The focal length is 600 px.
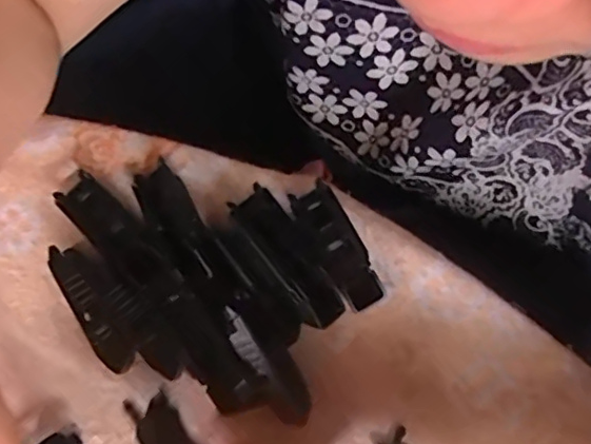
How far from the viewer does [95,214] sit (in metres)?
0.308

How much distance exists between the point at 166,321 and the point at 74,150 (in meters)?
0.107

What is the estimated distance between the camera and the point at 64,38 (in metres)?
0.354

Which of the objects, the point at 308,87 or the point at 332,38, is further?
the point at 308,87

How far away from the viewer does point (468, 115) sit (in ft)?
0.983

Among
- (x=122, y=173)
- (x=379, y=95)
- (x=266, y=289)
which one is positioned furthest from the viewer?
(x=379, y=95)

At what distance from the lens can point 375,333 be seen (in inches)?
11.84

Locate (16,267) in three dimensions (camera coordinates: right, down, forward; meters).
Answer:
(-0.142, 0.023, 0.311)

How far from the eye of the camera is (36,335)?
304 mm

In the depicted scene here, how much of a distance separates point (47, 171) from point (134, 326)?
9.9 centimetres

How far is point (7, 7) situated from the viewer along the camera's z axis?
30.9cm

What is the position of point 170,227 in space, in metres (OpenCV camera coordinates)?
(-0.062, 0.003, 0.297)

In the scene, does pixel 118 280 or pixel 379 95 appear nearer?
pixel 118 280

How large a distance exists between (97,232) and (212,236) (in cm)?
6.2

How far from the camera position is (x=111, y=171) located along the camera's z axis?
316 mm

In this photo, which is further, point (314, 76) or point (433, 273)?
point (314, 76)

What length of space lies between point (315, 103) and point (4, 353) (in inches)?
8.73

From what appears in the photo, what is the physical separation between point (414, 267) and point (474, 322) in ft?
0.133

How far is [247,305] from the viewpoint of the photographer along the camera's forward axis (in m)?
0.286

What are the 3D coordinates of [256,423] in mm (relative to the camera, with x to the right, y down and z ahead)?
(-19, 98, 295)

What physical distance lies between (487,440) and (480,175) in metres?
0.145

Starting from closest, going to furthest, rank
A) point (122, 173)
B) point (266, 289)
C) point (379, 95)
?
point (266, 289) → point (122, 173) → point (379, 95)

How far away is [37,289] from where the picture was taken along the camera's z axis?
0.309m
